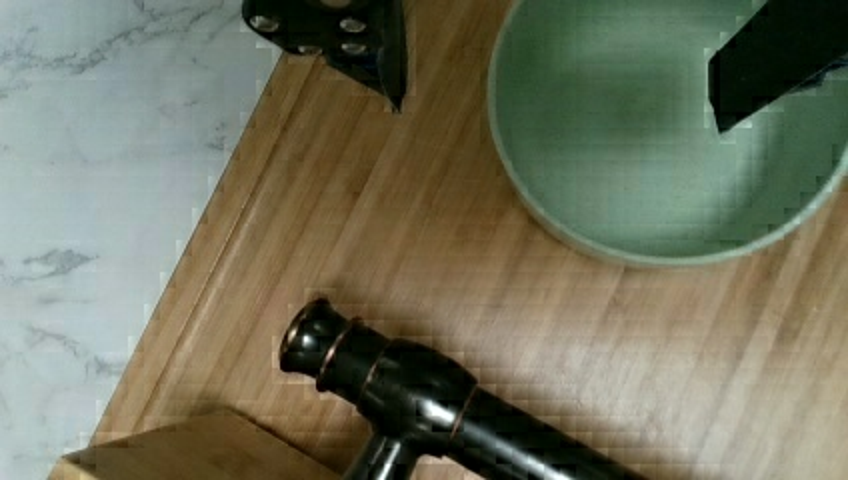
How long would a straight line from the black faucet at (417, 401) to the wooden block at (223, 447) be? About 8.2 centimetres
